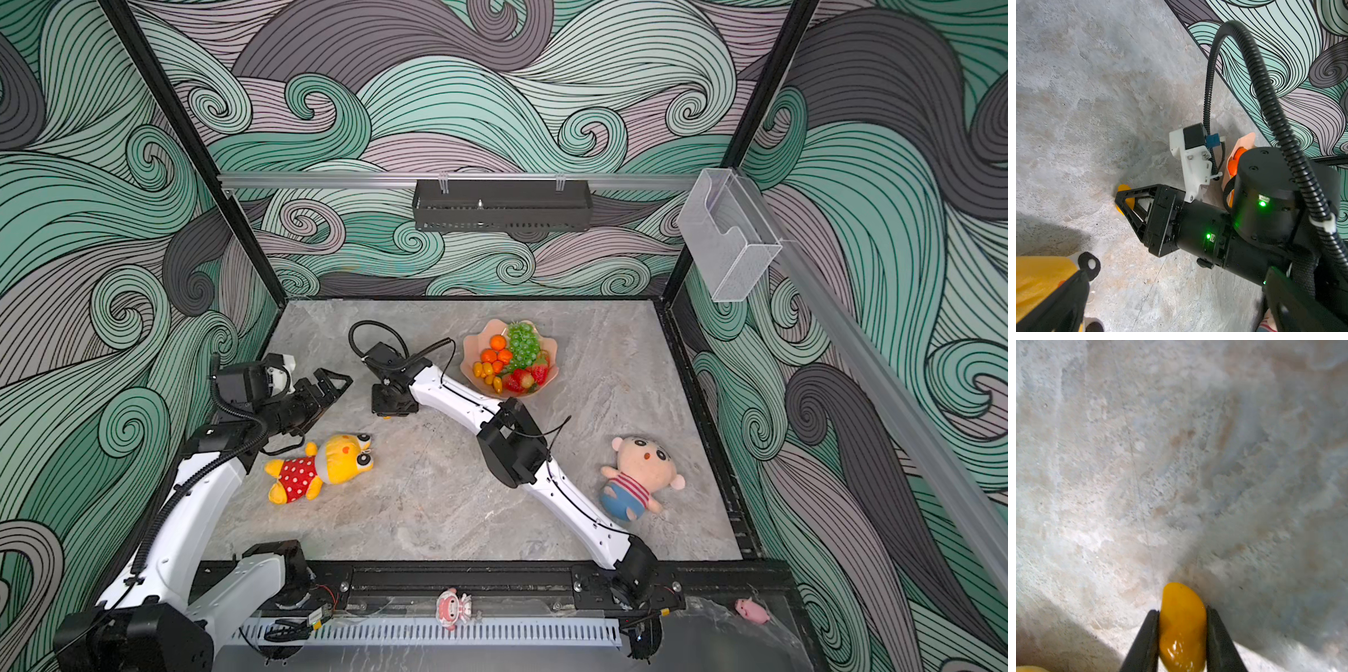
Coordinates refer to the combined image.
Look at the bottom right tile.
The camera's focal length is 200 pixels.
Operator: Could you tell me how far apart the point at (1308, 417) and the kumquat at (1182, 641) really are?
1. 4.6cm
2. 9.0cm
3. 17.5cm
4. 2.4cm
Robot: 2.
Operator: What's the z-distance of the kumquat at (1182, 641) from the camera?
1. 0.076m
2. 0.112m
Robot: 1.
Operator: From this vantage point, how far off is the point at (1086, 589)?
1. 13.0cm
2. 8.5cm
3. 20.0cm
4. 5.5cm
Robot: 1.
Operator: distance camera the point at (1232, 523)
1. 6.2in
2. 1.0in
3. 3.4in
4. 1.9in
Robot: 3.
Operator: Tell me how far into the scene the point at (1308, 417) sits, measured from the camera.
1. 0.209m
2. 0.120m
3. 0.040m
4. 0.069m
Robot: 4.
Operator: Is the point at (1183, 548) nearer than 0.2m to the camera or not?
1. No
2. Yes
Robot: 2.
